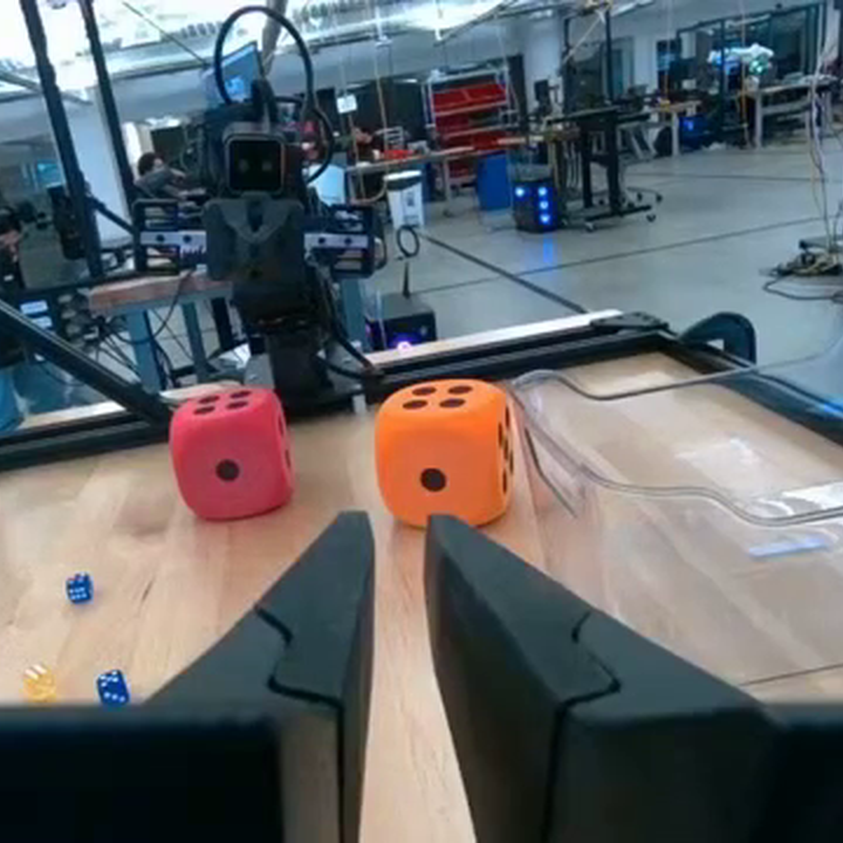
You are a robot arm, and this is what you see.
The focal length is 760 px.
Is the blue die seen at (80, 584) found on the right side of the jaws from the camera's view?
Options: Yes | No
=> No
What's the distance to the blue die seen at (80, 584) from the camera position?
Options: 20 in | 29 in | 41 in
=> 20 in
What's the vertical misalignment between the gripper heading and the blue die seen at (80, 584), seen in the wrist cam?
Options: down 9 in | up 9 in
=> down 9 in
